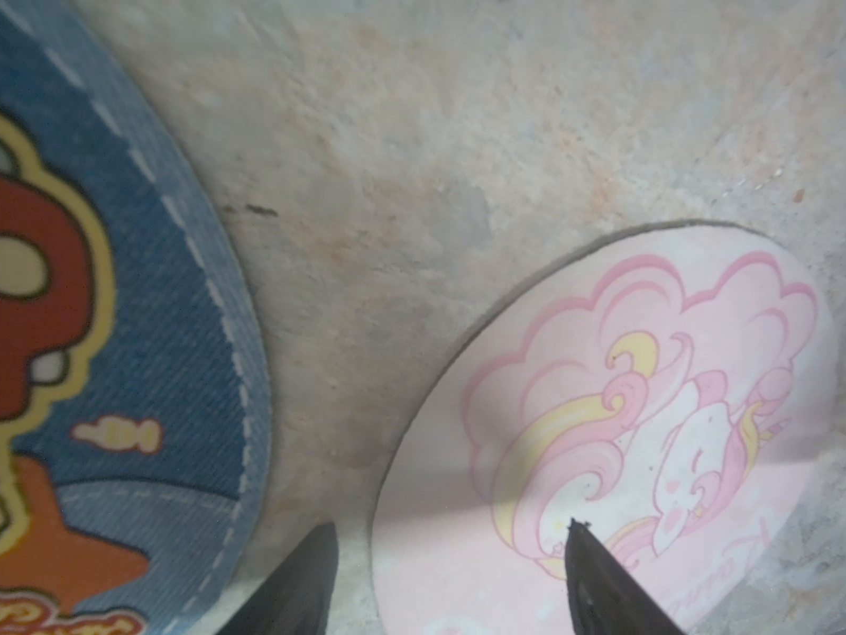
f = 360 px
Prompt: How much should the hand move in the plane perpendicular to the gripper's axis to point right at the pink coaster at 634,404? Use centimetres.
Response: 5.4 cm right / 2.0 cm up

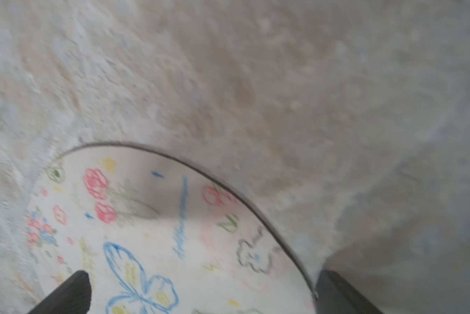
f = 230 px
Prompt: How much should the hand move in the plane perpendicular to the gripper's axis to point right at the cream butterfly coaster at 195,277? Use centimetres.
Response: 0.5 cm left / 2.2 cm down

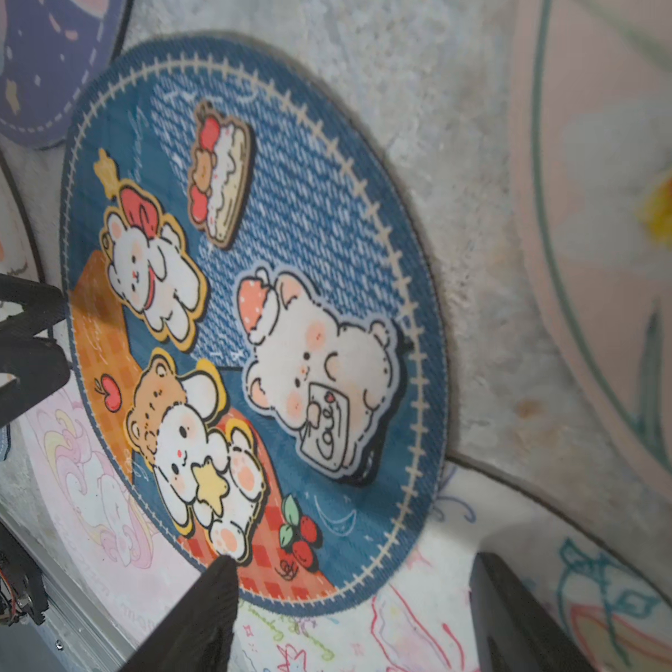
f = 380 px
Prompt: How much should the hand move in the plane perpendicular to the gripper's axis to point right at the blue coaster at 259,332? Use centimetres.
Response: 3.1 cm left / 4.0 cm up

